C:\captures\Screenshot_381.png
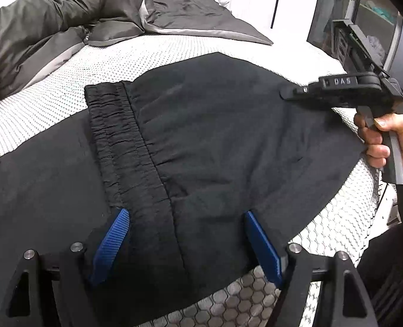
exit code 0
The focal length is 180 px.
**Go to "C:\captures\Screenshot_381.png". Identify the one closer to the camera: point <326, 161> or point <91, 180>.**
point <91, 180>

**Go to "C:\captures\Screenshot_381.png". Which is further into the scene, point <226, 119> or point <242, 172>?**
point <226, 119>

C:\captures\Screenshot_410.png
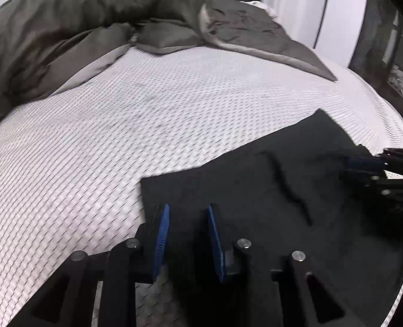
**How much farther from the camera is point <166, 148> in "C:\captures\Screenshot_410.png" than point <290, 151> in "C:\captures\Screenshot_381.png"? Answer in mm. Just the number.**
38

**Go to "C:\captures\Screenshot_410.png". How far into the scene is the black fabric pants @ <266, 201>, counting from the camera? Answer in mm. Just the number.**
163

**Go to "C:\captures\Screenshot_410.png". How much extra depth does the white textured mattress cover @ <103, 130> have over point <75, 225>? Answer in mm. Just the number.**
89

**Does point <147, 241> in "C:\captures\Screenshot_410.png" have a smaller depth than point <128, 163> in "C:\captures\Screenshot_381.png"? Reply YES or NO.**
YES

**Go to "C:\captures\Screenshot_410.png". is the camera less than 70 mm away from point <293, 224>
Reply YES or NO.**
NO

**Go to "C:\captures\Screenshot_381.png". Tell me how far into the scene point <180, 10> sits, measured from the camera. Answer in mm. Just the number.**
667

